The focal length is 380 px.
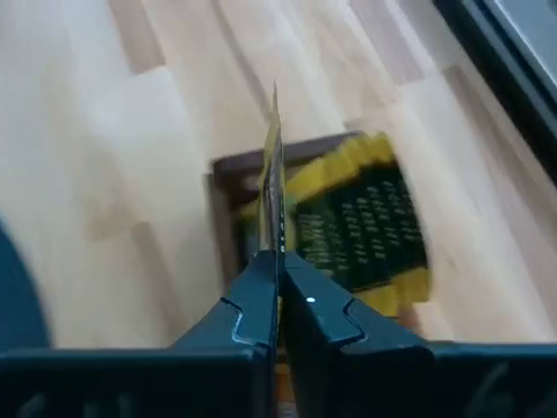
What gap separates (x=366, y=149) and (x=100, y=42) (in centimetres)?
20.3

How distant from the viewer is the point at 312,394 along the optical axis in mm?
75

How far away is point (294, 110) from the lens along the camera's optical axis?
239mm

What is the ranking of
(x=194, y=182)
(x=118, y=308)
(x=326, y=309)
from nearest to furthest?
1. (x=326, y=309)
2. (x=118, y=308)
3. (x=194, y=182)

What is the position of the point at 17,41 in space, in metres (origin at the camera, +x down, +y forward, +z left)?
(-0.116, 0.242, 0.179)

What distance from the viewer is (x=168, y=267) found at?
8.27 inches

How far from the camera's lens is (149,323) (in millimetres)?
202

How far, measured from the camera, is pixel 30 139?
0.737ft

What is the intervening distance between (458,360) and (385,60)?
0.248 meters

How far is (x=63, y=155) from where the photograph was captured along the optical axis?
0.223m

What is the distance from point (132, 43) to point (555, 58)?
274mm

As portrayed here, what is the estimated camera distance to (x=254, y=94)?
0.789 feet

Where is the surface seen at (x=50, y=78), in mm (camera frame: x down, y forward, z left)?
(-87, 236, 151)

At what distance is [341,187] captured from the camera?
0.488 feet

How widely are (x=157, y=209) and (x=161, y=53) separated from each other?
10.8 centimetres

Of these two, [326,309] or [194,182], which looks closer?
[326,309]

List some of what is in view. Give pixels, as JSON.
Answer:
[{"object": "yellow tea sachet", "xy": [272, 163]}]

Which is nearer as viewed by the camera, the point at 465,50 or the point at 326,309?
the point at 326,309
